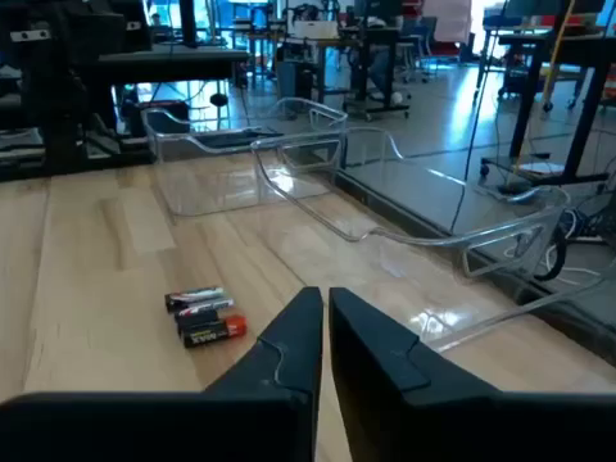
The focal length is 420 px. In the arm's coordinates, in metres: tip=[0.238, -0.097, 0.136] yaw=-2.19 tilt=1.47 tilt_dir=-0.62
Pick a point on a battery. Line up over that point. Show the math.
Battery: pixel (223, 329)
Spot straight below the gripper: below the picture
Offset right in the picture ≈ -0.054 m
Offset up in the picture ≈ 0.163 m
Picture right, in the arm's axes = (cos(yaw), sin(yaw)) = (cos(-2.19), sin(-2.19)) = (-0.580, -0.814)
Picture up, in the arm's axes = (-sin(yaw), cos(yaw)) = (0.814, -0.580)
Move = offset right · picture right + offset up · picture up = -0.054 · (-0.580, -0.814) + 0.163 · (0.814, -0.580) = (0.164, -0.051) m
New position = tip + move = (0.238, -0.097) + (0.164, -0.051) = (0.402, -0.148) m
Length of the move = √(0.164² + (-0.051)²) = 0.172 m
Lined up to begin with (within 0.02 m)? 0.172 ≥ 0.02, so no
